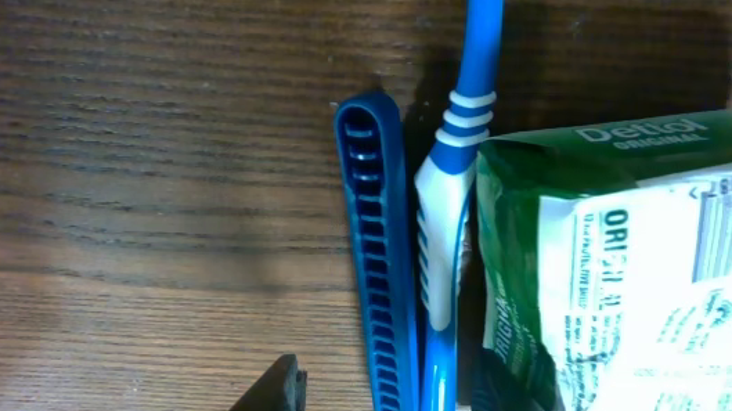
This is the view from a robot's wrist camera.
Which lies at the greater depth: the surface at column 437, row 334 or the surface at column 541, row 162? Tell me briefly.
The surface at column 437, row 334 is further.

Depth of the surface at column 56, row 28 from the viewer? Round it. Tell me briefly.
Approximately 3 in.

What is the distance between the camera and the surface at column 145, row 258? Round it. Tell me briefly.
4 in, roughly.

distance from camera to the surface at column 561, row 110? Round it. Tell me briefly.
4 in or so.

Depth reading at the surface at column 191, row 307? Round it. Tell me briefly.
Close to 4 in.

